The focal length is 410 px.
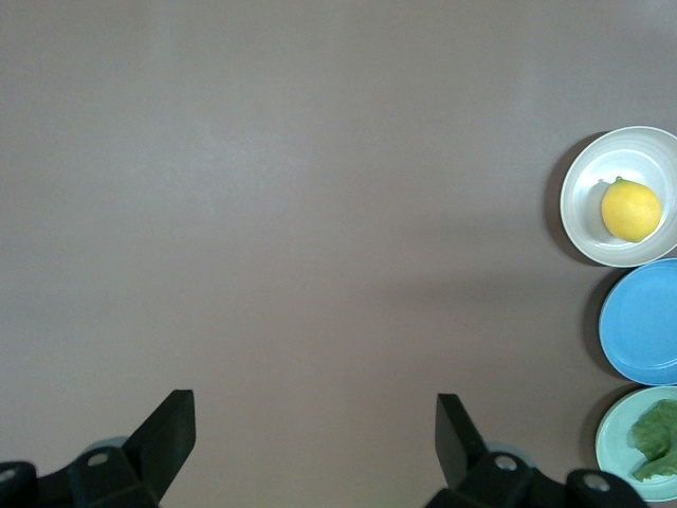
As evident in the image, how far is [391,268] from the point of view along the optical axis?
61.3cm

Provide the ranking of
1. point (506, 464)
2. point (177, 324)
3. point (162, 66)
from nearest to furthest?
point (506, 464) → point (162, 66) → point (177, 324)

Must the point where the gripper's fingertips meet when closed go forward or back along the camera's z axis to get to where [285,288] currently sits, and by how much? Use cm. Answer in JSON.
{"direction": "forward", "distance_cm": 45.6}

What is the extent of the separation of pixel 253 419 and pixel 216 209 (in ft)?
1.102

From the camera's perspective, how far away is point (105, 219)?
0.609 meters

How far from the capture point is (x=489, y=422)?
25.32 inches

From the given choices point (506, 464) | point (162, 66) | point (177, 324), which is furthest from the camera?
point (177, 324)

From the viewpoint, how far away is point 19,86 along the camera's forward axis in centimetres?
58.2

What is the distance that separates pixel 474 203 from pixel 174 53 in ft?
1.571

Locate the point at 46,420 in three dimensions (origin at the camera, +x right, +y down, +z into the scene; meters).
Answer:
(-0.479, 0.262, 0.658)

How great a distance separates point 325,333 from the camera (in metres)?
0.629

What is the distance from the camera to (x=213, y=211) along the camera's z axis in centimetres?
60.5

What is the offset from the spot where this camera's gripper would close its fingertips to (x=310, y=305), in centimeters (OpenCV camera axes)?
(-3.7, 0.9, 45.9)

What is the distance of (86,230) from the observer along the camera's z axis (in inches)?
24.08

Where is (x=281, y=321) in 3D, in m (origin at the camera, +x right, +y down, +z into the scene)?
(-0.092, 0.096, 0.627)

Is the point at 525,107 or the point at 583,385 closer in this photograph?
the point at 525,107

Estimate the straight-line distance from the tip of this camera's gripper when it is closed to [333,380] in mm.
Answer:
492

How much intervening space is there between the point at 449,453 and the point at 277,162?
1.705 feet

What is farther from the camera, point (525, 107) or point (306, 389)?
point (306, 389)

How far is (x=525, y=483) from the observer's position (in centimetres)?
9.8

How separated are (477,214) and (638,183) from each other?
0.214 m

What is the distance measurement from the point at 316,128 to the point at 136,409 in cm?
52.2

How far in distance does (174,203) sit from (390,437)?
0.493 meters

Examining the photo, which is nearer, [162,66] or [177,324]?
[162,66]

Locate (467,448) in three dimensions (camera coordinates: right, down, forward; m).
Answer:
(0.035, 0.054, 0.115)

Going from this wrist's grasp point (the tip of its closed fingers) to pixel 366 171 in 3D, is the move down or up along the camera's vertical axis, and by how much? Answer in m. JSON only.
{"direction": "up", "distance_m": 0.187}

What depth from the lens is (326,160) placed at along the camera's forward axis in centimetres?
59.2
